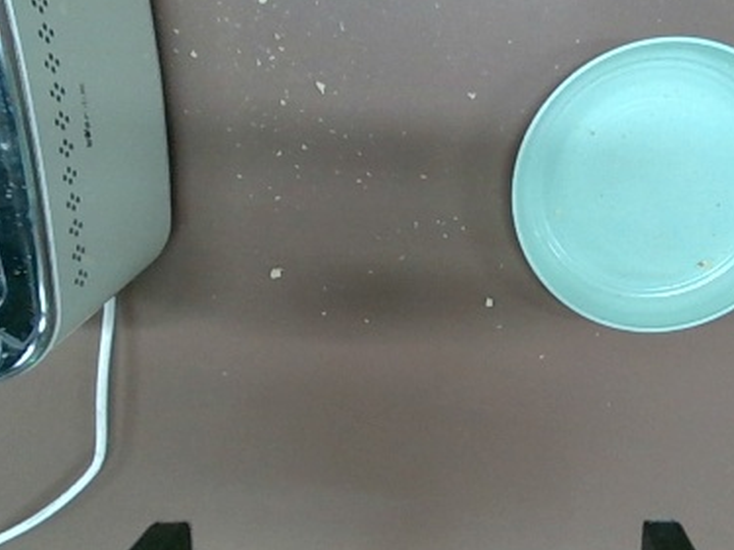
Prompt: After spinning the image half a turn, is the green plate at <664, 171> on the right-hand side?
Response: no

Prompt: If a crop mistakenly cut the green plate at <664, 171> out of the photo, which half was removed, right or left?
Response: right

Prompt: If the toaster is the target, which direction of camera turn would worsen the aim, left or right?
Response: right

